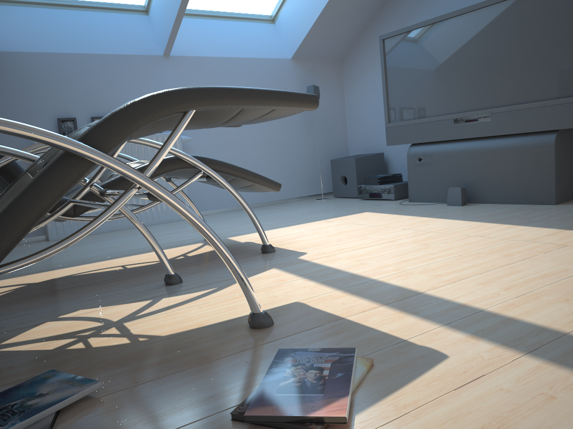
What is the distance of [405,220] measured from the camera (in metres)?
3.23

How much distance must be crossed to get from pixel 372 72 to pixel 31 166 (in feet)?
13.5

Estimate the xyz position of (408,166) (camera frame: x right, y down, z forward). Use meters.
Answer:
(1.04, -0.41, 4.21)

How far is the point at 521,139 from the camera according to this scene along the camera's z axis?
3.44m

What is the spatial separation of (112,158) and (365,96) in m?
4.46

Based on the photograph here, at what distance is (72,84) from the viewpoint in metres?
4.10

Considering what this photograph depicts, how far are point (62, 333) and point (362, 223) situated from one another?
7.04 feet

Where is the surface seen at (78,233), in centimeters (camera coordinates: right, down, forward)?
(-52, 5, 125)

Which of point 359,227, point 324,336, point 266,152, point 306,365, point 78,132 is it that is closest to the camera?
point 306,365

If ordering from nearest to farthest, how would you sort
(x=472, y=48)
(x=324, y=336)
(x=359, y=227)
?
(x=324, y=336), (x=359, y=227), (x=472, y=48)

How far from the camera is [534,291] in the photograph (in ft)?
5.10

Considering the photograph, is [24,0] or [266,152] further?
[266,152]

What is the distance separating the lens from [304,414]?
2.95ft

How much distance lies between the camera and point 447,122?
388cm

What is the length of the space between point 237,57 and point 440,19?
6.52ft

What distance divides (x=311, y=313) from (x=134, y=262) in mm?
1472

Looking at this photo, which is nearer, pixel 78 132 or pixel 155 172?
pixel 78 132

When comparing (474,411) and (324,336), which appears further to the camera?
(324,336)

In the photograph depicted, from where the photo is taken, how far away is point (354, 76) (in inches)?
214

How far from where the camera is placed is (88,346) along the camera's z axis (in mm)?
1444

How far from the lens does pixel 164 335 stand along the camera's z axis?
1.47 m

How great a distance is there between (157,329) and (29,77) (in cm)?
324

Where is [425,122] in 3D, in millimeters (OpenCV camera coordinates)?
(1134, -751, 4048)
